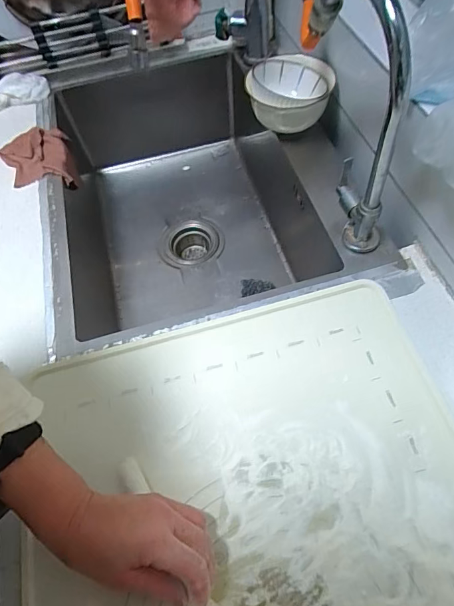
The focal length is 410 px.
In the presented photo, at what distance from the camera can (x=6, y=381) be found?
0.336 meters

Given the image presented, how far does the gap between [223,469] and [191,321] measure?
0.175 m

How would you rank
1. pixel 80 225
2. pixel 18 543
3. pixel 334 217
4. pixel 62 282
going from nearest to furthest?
pixel 18 543 → pixel 62 282 → pixel 334 217 → pixel 80 225

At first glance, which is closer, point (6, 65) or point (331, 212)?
point (331, 212)

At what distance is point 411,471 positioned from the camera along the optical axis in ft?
1.306

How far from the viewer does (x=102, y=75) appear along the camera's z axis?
0.805 metres

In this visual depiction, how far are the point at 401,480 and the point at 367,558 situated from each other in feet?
0.255

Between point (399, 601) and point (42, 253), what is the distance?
57.5 cm

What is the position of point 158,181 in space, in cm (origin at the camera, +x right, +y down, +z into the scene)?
(-15.1, -26.8, 91.7)

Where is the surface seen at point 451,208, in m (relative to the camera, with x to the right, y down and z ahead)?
(0.237, -0.099, 0.432)

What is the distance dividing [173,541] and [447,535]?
0.812 feet

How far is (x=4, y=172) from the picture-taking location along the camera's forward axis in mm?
685

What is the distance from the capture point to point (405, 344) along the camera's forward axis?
0.469m

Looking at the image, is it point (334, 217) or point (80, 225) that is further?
point (80, 225)

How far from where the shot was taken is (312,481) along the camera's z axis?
0.403m

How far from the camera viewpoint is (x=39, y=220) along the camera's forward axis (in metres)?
0.623

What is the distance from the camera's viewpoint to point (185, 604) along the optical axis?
343 mm

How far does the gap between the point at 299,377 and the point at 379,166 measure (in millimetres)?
243

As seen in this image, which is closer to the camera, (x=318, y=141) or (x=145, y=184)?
(x=318, y=141)

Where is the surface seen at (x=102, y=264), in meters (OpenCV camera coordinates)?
(-0.261, -0.081, 0.867)

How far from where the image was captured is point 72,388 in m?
0.466

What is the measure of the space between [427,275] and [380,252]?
64 millimetres

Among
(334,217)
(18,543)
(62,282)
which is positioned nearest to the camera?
(18,543)
